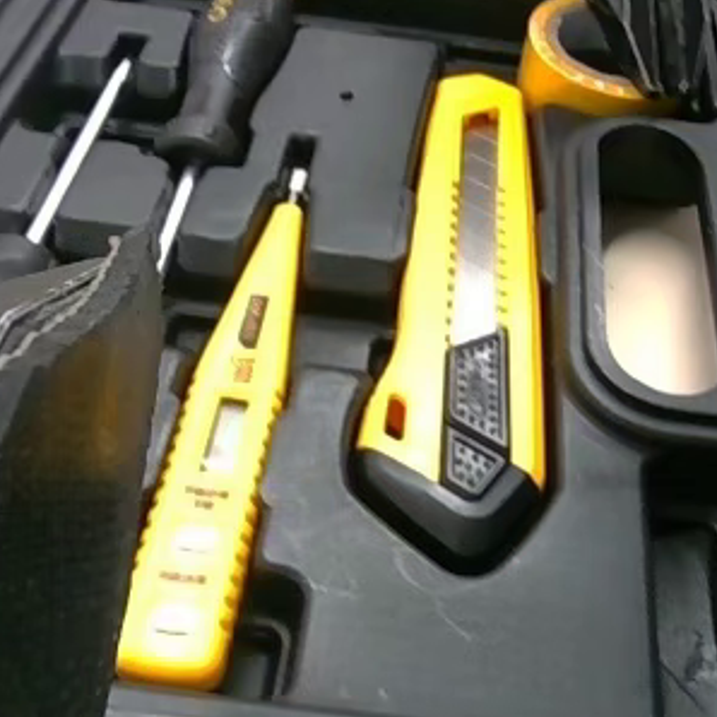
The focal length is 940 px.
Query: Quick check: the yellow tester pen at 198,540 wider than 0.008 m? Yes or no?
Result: Yes.
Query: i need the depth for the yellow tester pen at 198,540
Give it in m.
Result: It's roughly 0.167 m from the lens.
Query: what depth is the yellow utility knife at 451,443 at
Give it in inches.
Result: Roughly 7.0 in.
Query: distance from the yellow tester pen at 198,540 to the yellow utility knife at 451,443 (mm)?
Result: 49 mm or so.
